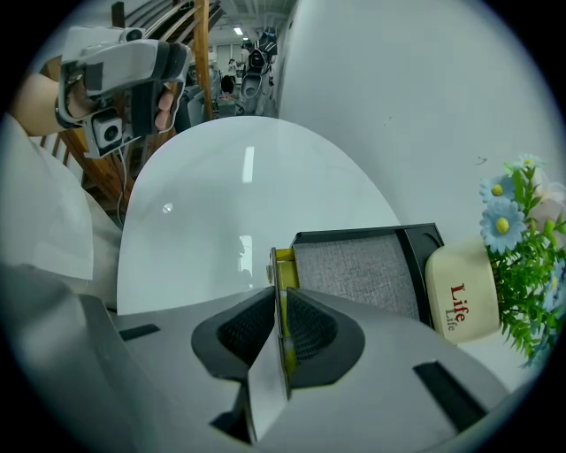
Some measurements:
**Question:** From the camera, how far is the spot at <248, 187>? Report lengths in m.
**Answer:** 0.240 m

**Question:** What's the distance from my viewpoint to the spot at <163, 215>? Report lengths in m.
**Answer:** 0.188 m

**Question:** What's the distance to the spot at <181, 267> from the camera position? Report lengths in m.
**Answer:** 0.160 m

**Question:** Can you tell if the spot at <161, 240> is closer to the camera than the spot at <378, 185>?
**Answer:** yes

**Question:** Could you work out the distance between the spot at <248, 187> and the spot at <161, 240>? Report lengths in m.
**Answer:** 0.176 m

